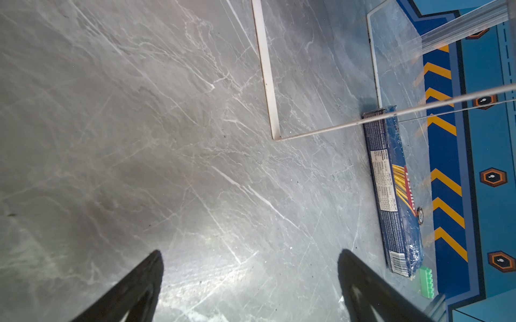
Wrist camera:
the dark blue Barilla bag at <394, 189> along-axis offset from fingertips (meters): 0.181
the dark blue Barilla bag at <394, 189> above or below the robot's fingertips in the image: above
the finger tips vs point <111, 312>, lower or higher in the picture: higher
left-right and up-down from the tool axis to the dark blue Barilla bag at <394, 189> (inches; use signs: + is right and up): +9.2, -3.5
